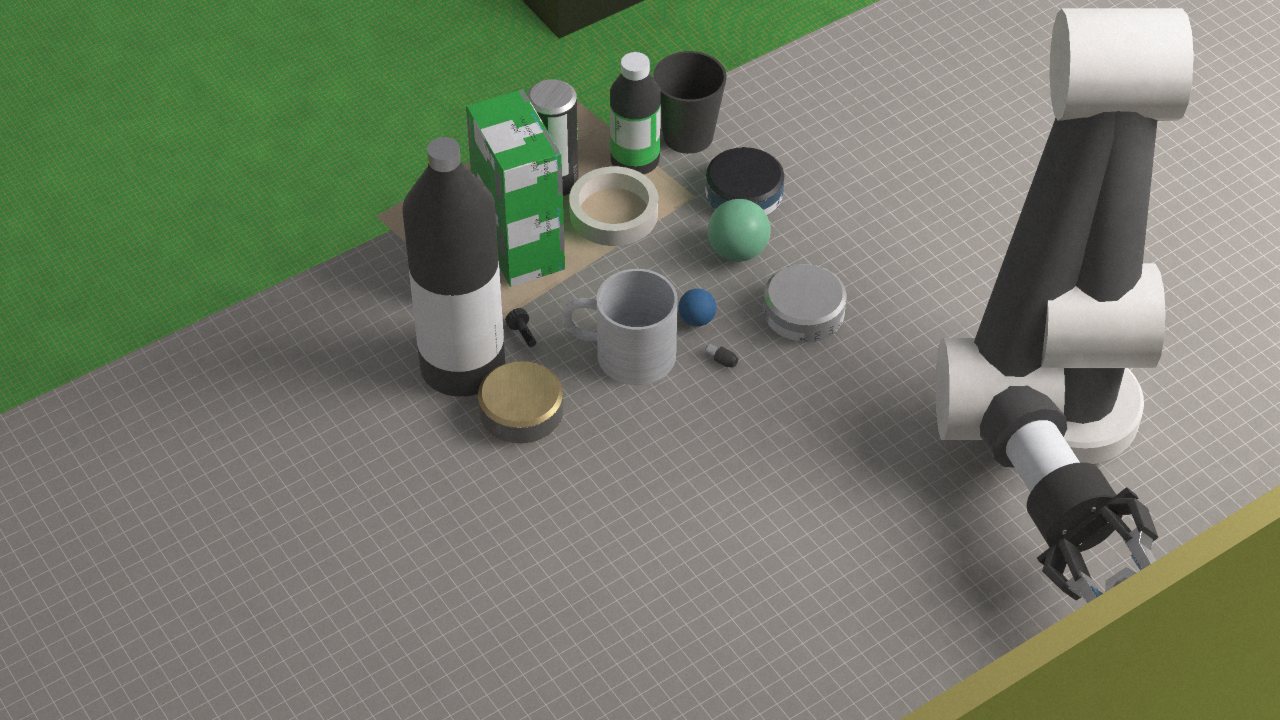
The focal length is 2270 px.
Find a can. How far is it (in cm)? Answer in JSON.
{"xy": [745, 178], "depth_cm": 246.2}
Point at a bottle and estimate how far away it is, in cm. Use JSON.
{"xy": [454, 273], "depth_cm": 216.8}
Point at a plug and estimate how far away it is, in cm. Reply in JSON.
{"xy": [722, 355], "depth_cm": 232.7}
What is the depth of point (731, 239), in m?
2.38
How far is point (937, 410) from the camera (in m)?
2.25
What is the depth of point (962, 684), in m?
1.45
